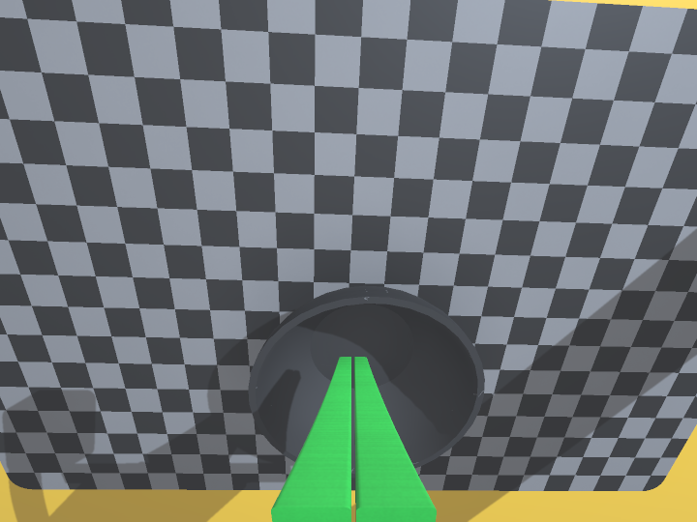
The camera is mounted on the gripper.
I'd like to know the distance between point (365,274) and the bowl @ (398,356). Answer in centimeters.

5.0

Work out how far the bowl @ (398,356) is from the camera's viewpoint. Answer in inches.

7.5

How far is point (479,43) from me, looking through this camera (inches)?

5.4

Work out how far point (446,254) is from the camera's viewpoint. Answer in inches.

6.8

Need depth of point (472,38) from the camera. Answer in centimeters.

13.6

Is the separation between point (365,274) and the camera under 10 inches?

yes

